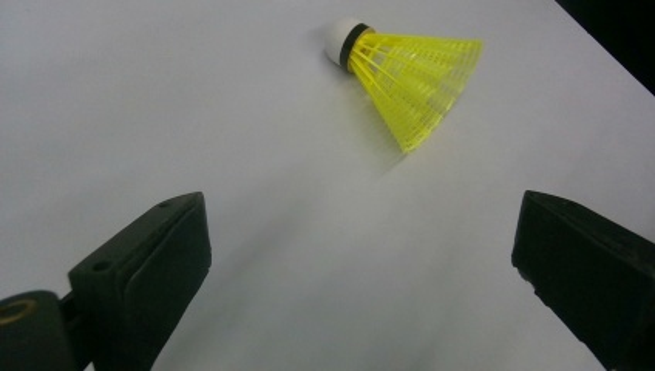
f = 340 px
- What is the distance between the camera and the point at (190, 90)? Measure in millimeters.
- 170 millimeters
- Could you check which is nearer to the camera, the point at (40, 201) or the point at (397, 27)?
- the point at (40, 201)
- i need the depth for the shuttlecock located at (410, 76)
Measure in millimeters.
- 159 millimeters
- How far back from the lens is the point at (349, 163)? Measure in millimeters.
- 182 millimeters
